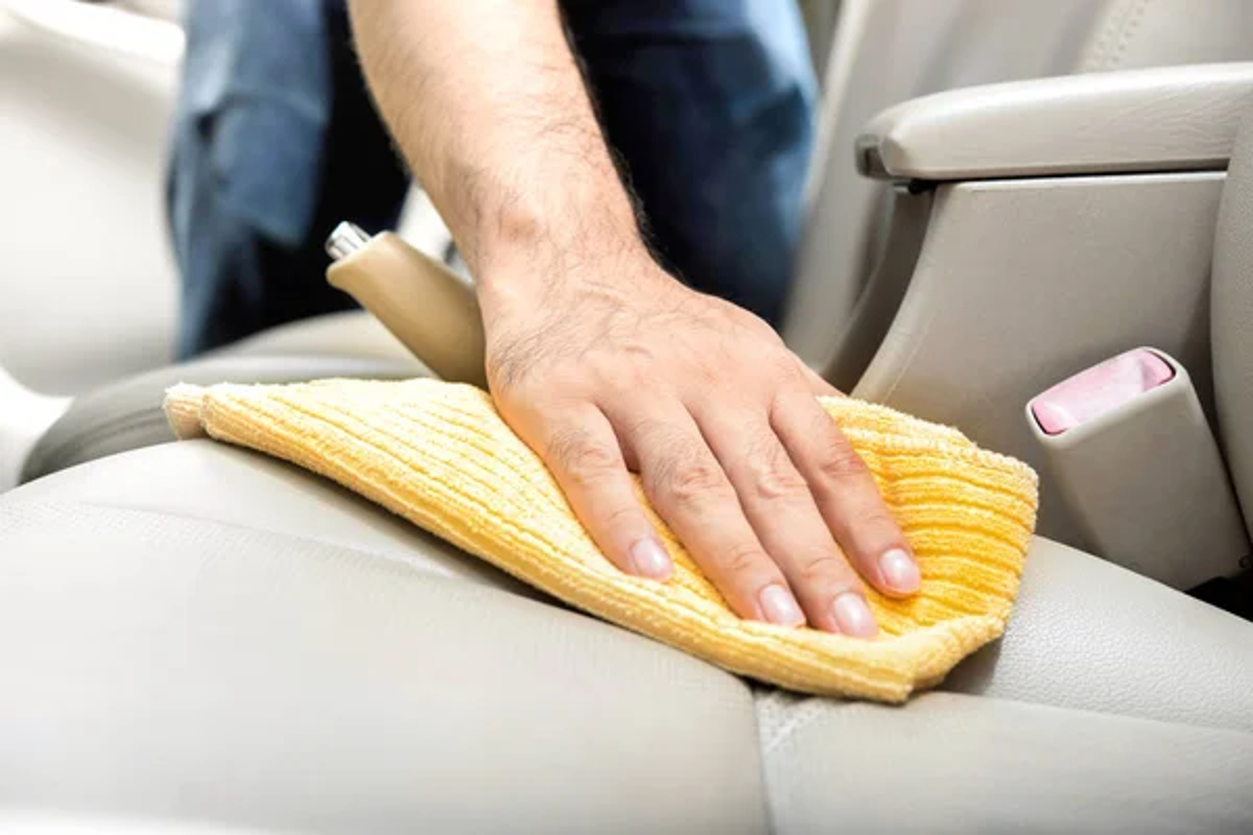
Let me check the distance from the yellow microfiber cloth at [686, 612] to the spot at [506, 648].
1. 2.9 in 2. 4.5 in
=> 1
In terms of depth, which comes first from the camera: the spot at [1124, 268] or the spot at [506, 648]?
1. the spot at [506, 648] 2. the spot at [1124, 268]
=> 1
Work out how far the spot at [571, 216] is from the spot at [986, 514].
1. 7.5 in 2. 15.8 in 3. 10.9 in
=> 3
